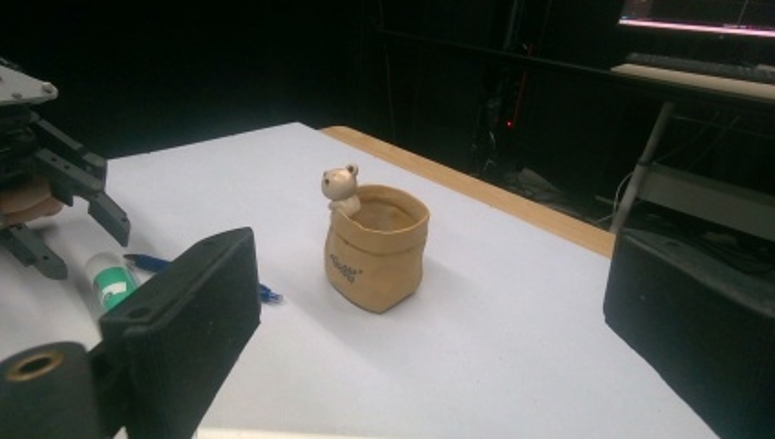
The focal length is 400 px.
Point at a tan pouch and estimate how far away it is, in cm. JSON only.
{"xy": [373, 247], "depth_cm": 28.2}
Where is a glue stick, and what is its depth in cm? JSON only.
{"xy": [112, 278], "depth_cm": 28.9}
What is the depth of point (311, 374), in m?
0.26
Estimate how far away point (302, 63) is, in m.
1.33
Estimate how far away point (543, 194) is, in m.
1.97
